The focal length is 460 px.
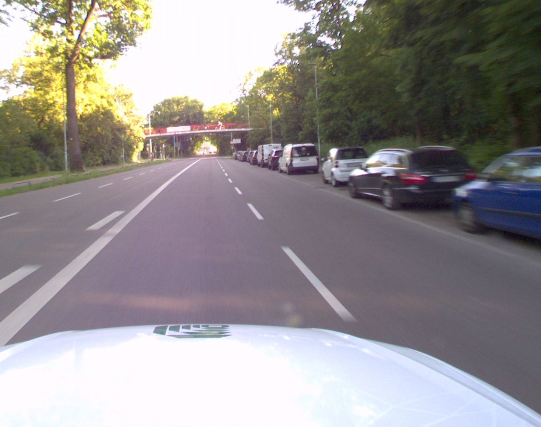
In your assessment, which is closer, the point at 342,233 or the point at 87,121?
the point at 342,233

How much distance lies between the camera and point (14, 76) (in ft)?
144

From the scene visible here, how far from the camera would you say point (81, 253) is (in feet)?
22.0

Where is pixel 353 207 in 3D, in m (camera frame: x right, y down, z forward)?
(1.98, -0.22, 12.60)

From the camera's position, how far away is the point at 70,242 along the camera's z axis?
747cm

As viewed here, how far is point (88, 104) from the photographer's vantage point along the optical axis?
43390 millimetres

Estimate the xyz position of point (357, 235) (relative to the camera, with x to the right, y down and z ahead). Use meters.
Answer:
(1.42, 0.34, 8.74)

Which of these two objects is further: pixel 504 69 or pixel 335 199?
pixel 335 199

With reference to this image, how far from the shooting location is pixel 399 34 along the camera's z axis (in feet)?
54.2

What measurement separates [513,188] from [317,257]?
333 centimetres

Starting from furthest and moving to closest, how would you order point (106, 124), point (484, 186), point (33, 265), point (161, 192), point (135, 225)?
point (106, 124) → point (161, 192) → point (135, 225) → point (484, 186) → point (33, 265)

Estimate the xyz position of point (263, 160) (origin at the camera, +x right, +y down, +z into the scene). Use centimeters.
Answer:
(-90, -449, 3957)

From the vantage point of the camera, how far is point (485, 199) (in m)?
8.55

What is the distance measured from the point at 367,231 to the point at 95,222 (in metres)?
5.48

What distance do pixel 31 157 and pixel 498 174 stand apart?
32410mm

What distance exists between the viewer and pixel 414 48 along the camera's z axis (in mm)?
14840

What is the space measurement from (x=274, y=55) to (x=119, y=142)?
22.1 meters

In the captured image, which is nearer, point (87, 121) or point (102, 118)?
point (87, 121)

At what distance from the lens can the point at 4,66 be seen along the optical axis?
136ft

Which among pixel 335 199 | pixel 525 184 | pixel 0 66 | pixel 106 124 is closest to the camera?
pixel 525 184

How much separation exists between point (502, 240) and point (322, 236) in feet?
9.06

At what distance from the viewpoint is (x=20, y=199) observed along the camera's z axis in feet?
49.1

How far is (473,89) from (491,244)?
438 inches
